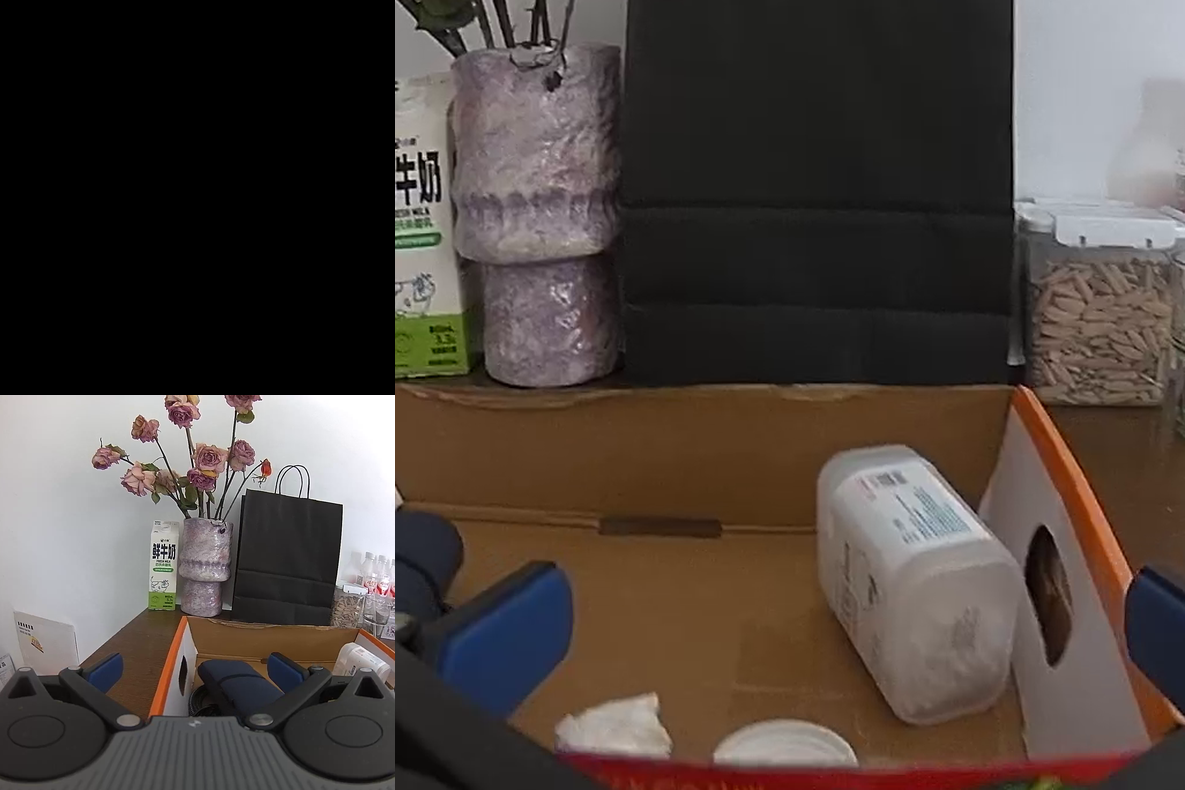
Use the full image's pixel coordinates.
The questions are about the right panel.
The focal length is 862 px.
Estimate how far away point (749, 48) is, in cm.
52.0
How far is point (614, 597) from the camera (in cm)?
33.7
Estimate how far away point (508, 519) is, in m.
0.391
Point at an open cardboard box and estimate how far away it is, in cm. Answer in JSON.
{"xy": [677, 445], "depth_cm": 38.2}
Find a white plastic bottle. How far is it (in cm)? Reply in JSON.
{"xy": [914, 574], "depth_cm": 25.2}
